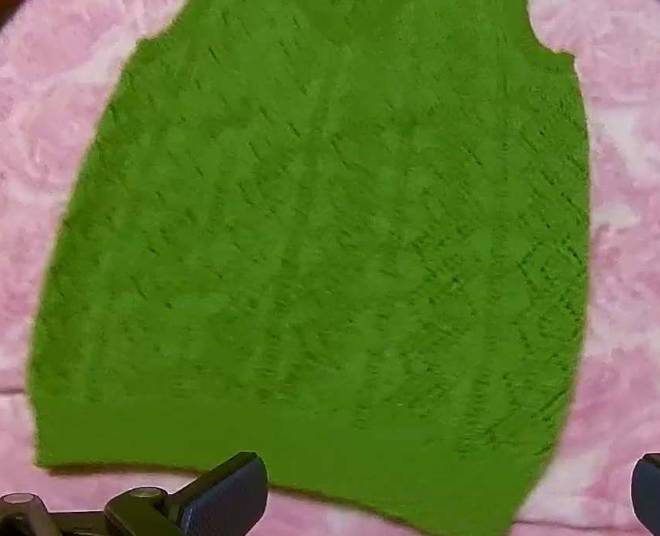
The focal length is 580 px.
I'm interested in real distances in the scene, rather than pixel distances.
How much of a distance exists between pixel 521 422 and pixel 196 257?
9.57 inches

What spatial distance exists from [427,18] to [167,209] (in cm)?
26.5

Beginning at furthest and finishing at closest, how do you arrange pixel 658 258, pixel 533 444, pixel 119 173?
pixel 119 173
pixel 658 258
pixel 533 444

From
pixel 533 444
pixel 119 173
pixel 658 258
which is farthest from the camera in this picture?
pixel 119 173

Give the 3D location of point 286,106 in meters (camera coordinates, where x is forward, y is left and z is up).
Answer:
(0.451, 0.037, 0.126)

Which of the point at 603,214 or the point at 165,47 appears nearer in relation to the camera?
the point at 603,214

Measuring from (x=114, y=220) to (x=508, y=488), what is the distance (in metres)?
0.34

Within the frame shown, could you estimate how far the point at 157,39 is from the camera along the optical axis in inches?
20.07

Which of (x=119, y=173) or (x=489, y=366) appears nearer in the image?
(x=489, y=366)

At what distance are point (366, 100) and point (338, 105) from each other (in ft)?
0.07

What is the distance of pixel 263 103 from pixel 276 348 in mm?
201

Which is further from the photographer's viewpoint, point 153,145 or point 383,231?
point 153,145

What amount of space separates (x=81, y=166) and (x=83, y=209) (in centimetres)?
4.7

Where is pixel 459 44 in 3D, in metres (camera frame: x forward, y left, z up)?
(0.452, -0.100, 0.186)

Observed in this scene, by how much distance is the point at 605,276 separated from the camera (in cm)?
37.4

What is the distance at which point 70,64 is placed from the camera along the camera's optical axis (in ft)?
1.75

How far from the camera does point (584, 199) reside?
387mm

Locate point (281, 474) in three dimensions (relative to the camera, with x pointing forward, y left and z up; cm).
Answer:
(34.3, 3.3, -12.4)

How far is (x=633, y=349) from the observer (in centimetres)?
35.1

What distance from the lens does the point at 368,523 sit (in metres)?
0.33

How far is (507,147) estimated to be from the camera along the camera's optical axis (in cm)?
40.9

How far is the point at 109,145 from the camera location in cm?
46.8

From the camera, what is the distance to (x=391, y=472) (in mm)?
331
